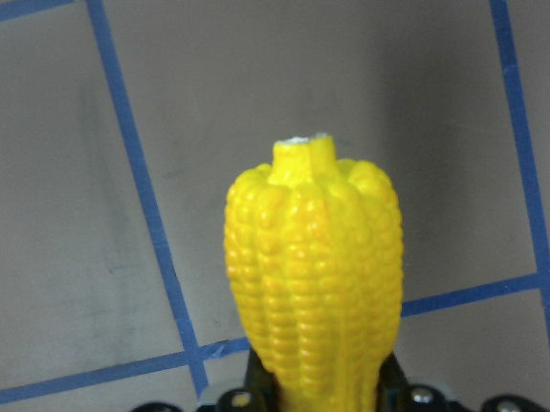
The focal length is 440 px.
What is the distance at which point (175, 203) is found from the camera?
28.4cm

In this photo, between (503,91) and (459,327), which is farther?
(459,327)

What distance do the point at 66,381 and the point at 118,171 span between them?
148mm

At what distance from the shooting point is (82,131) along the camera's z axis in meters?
0.28

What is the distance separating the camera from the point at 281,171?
0.375 ft

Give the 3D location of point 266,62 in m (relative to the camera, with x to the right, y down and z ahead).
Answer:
(-0.005, -0.087, 0.270)

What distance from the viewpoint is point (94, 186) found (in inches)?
11.15

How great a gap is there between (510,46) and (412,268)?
5.87 inches

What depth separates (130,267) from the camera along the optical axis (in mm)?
291

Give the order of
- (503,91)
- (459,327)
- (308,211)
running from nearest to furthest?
(308,211)
(503,91)
(459,327)

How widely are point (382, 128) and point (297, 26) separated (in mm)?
81

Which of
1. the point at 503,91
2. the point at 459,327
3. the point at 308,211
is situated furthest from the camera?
the point at 459,327

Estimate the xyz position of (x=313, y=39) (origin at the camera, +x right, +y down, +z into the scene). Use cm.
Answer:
(2.3, -10.1, 26.7)

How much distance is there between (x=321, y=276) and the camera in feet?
0.35

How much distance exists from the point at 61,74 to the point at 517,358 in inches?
13.62

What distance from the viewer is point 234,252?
0.12 metres

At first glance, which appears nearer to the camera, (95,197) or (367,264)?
(367,264)

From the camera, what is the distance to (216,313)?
11.57 inches

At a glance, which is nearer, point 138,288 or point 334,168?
point 334,168

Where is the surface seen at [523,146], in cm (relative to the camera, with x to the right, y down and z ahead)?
(15.6, -3.7, 27.4)

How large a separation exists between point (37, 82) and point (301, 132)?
165mm

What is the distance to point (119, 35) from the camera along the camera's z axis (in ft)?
0.88

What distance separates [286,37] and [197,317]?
187 millimetres
